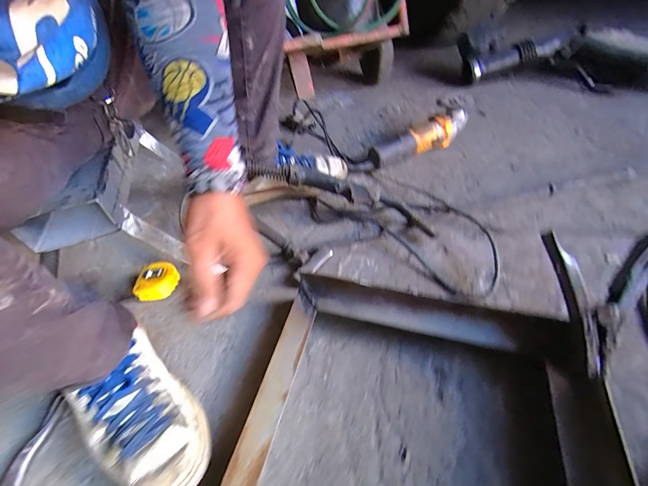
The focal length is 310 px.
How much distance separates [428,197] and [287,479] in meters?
0.531

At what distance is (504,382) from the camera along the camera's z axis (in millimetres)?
374

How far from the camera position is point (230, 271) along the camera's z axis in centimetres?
27.7

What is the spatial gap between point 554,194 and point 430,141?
28.0 centimetres

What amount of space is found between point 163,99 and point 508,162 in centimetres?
75.0

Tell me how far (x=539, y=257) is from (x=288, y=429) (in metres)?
0.482

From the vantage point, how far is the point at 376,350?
443 mm

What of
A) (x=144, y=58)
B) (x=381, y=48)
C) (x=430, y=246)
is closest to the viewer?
(x=144, y=58)

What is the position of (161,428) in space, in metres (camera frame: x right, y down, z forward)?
(-0.186, 0.212, 0.354)

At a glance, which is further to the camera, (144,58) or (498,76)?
(498,76)

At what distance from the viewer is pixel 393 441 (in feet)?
1.206

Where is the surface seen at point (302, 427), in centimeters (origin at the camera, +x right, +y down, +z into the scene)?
(-2.6, 22.8, 38.4)

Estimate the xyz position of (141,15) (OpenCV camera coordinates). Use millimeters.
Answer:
(-161, -200, 274)

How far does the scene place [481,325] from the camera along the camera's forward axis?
0.399 meters

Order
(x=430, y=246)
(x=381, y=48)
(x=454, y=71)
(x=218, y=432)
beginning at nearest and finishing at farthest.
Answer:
(x=218, y=432)
(x=430, y=246)
(x=381, y=48)
(x=454, y=71)

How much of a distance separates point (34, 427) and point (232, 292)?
1.208 ft

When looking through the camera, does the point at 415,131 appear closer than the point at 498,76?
Yes

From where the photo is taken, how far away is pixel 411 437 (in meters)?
0.367

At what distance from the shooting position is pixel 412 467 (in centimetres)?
34.7

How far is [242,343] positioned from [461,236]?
1.424 ft

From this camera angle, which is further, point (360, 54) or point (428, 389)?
point (360, 54)

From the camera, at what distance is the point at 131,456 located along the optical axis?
338mm

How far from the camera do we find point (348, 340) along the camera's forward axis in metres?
0.455
